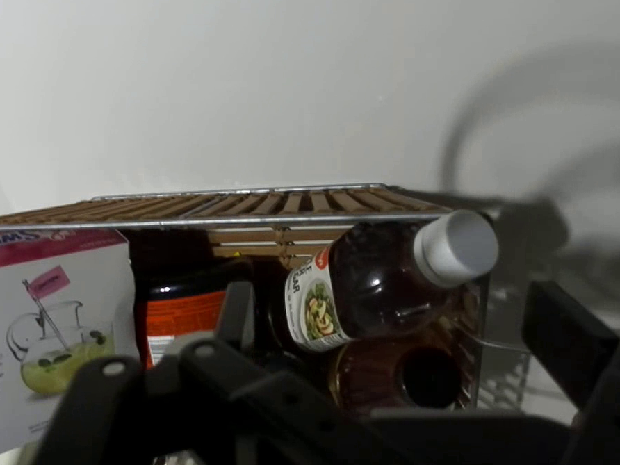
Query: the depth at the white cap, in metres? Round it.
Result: 0.21
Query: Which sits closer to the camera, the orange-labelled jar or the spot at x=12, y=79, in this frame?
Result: orange-labelled jar
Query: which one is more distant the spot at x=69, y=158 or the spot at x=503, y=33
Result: spot at x=69, y=158
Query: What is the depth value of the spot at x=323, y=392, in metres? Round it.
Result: 0.33
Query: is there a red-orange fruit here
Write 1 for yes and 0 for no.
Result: 0
